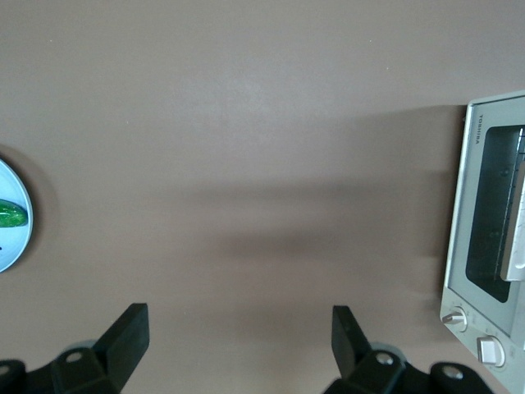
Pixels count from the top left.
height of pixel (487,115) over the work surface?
about 0.069 metres
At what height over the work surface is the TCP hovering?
about 0.374 metres
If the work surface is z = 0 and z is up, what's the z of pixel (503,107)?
about 0.099 metres
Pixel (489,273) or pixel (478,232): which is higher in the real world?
pixel (489,273)
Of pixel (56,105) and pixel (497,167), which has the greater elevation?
pixel (497,167)
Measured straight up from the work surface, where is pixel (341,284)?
about 0.000 metres
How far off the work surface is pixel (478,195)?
about 0.068 metres
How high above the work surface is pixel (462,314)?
about 0.087 metres
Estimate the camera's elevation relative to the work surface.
about 0.518 metres
